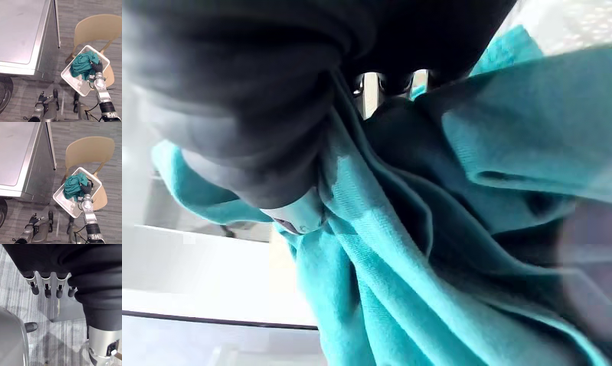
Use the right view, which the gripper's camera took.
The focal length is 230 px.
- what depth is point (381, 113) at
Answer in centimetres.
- Roughly 8.5 cm from the viewpoint.
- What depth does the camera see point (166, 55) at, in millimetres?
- 38 mm.
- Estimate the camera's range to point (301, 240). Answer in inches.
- 4.2 in from the camera.
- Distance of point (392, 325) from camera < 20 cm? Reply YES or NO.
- YES
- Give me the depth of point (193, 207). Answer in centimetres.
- Depth: 8.7 cm.
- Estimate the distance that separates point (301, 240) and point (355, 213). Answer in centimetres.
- 4.6 cm
